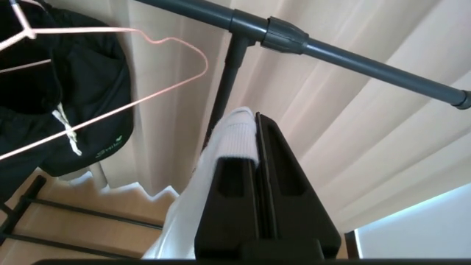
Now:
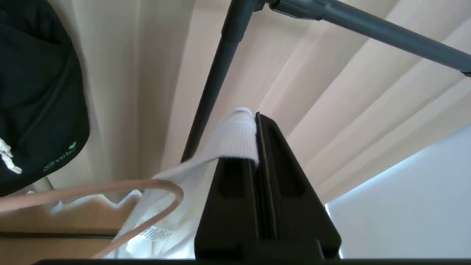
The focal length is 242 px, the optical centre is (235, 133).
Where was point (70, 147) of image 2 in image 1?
[117, 140]
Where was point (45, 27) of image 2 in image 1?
[109, 47]
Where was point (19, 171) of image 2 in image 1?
[80, 153]
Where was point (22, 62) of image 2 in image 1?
[90, 72]
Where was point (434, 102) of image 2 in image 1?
out of view
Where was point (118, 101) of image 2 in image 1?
[160, 105]
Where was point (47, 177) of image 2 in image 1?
[99, 164]
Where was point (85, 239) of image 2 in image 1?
[122, 222]
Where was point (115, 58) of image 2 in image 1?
[159, 69]
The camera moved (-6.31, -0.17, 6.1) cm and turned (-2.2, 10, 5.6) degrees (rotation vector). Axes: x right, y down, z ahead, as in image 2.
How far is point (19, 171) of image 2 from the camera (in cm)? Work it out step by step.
In image 1: (80, 153)
Lens distortion: small
Corrected for the turn = (80, 153) rotated by (2.2, -10, -5.6) degrees = (16, 165)
Parallax in y = 165 - 171 = -6 px, too small to triangulate
Estimated depth ≈ 47.1 cm
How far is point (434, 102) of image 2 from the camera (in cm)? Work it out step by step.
In image 1: out of view, so can't triangulate
Estimated depth ≈ 70.8 cm
